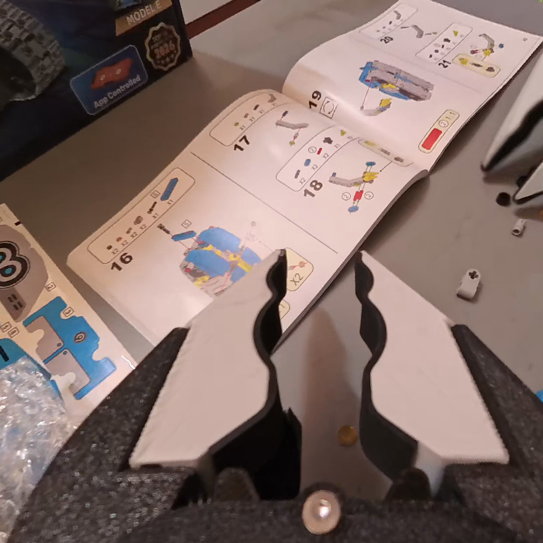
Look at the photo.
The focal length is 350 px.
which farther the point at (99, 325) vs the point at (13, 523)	the point at (99, 325)
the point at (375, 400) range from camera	69mm
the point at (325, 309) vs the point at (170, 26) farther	the point at (170, 26)
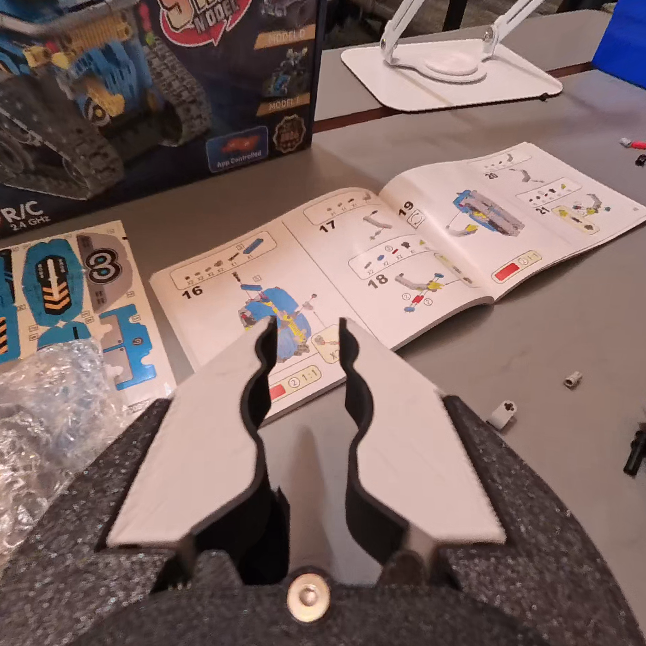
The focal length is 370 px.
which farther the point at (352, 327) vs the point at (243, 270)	the point at (243, 270)
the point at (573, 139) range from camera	390mm
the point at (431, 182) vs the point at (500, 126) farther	the point at (500, 126)
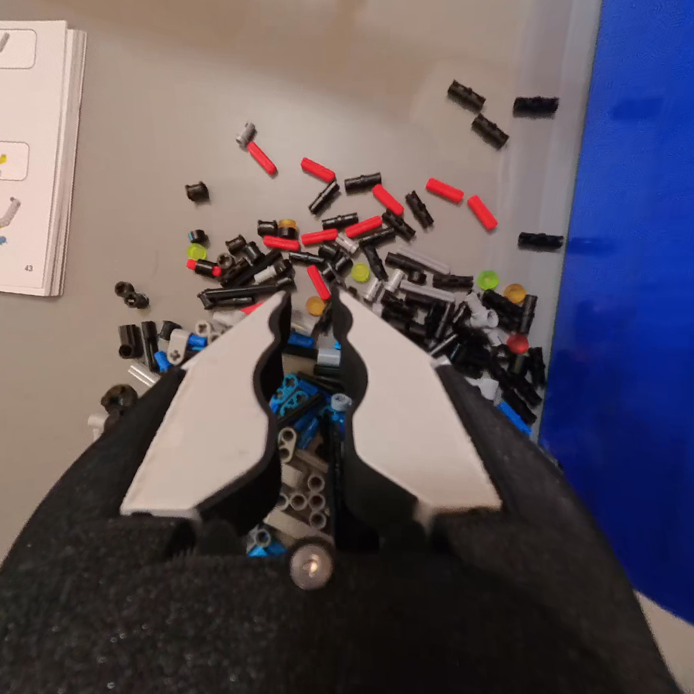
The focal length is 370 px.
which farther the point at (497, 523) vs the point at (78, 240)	the point at (78, 240)
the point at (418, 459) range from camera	74mm
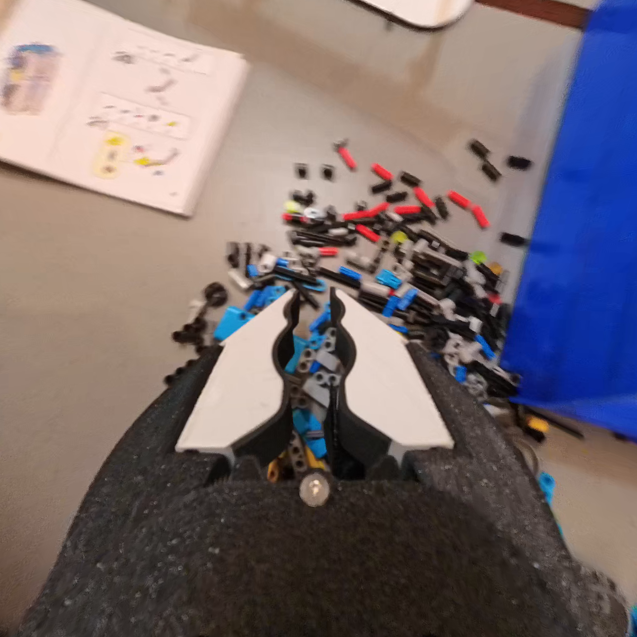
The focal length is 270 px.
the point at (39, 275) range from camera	185mm
